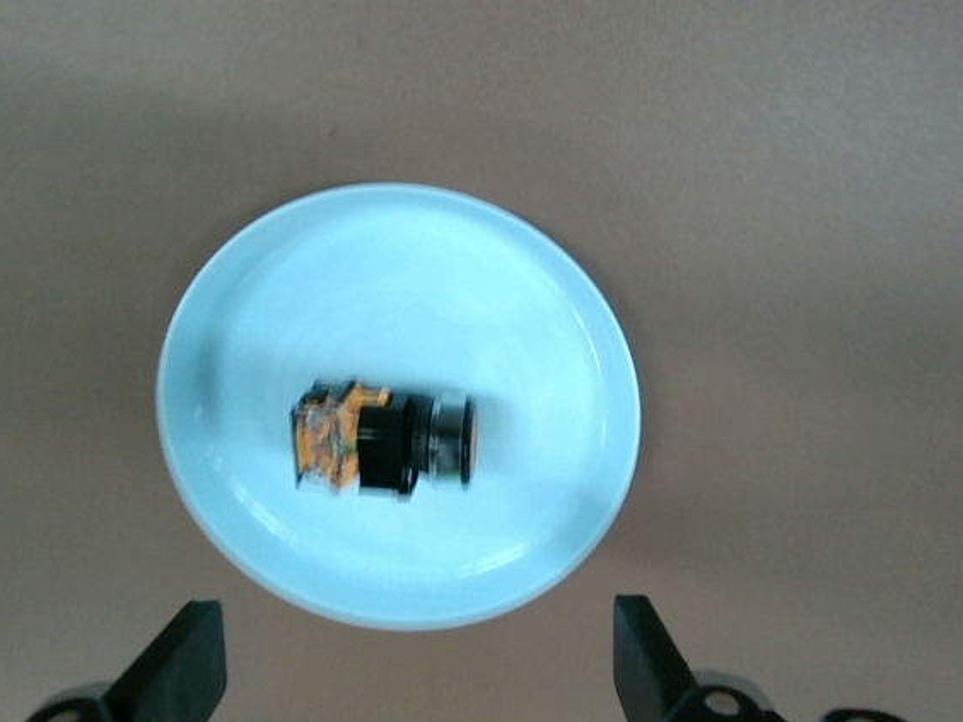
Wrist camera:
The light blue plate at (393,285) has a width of 0.185 m.
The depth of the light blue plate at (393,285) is 0.256 m.
